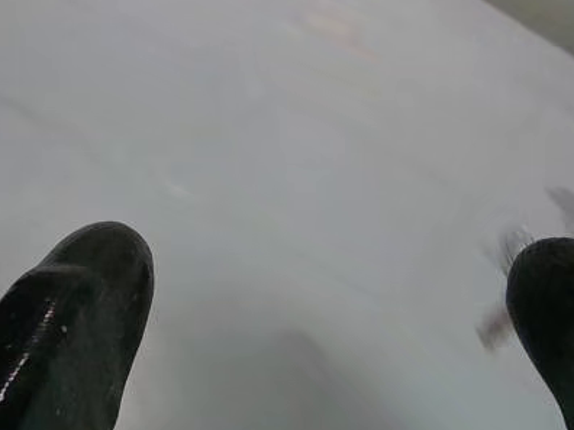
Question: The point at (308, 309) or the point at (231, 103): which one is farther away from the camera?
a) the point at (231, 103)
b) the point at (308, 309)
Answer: a

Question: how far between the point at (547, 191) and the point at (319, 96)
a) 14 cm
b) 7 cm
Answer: a

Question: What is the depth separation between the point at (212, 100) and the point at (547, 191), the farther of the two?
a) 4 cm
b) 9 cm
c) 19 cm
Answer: a

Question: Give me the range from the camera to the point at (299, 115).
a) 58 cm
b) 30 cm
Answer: b

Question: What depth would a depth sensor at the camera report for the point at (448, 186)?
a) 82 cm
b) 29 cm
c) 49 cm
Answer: b

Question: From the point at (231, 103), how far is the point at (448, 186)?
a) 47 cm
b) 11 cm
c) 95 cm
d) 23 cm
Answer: b

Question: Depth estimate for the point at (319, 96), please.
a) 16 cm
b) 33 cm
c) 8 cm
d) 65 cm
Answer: b

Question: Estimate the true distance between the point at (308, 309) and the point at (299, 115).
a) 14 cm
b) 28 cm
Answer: a

